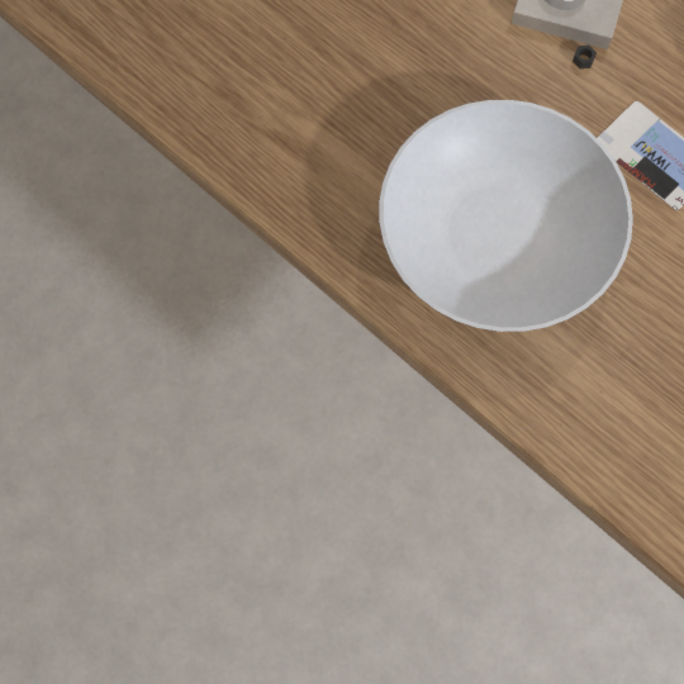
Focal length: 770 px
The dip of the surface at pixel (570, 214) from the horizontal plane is 29 degrees.
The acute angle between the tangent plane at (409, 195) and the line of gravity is 46 degrees.
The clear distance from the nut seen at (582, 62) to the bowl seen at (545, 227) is 7.9 cm.
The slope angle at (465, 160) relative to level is 35 degrees.
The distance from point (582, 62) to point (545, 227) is 14.7 cm.
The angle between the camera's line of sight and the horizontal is 73 degrees.
